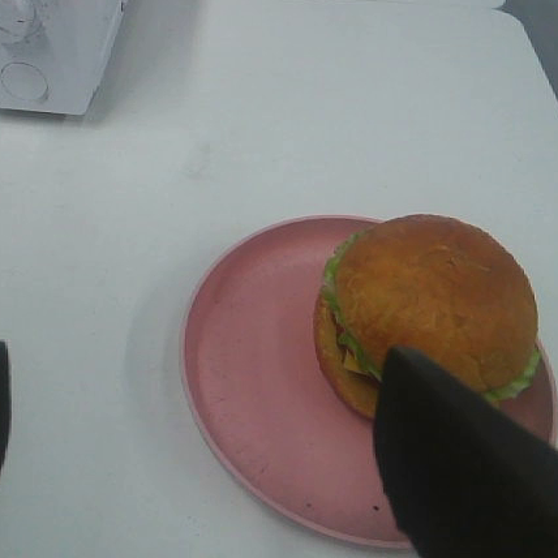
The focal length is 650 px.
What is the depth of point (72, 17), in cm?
45.4
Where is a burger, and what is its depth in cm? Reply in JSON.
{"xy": [428, 316], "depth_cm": 30.7}
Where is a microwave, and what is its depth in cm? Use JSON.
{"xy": [24, 11], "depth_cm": 44.0}
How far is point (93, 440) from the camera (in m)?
0.365
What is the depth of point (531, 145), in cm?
53.7
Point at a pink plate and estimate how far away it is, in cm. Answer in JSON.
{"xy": [250, 377], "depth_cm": 38.9}
